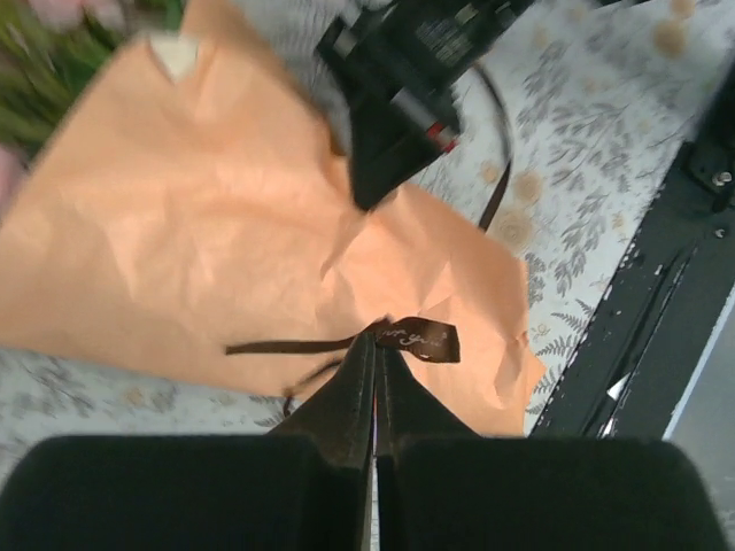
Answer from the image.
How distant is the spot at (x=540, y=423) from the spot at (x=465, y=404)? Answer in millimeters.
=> My estimate is 113 millimeters.
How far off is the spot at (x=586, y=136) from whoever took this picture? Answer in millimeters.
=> Its depth is about 452 millimeters.
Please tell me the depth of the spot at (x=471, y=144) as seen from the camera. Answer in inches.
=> Looks like 16.9 inches.
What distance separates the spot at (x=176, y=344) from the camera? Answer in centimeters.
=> About 33.3 centimeters.
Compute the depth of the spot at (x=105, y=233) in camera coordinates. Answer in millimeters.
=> The depth is 324 millimeters.
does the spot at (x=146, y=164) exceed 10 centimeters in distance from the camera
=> Yes
